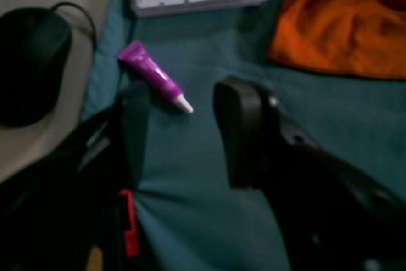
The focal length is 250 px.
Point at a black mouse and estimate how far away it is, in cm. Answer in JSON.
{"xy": [20, 65], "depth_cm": 19.1}
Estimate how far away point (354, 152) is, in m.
0.231
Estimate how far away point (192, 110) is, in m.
0.220
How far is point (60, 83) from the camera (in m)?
0.217
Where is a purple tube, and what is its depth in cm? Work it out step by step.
Position in the image: (155, 76)
Edge pixels: (125, 47), (186, 98)
Span in the image = sqrt((186 - 125)^2 + (98 - 47)^2) = 80 px
Physical span ≈ 7.1 cm
Distance from the camera = focal length * physical span / span in the image = 250 * 7.1 / 80 = 22.2 cm
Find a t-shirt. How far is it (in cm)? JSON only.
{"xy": [382, 19], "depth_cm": 24.8}
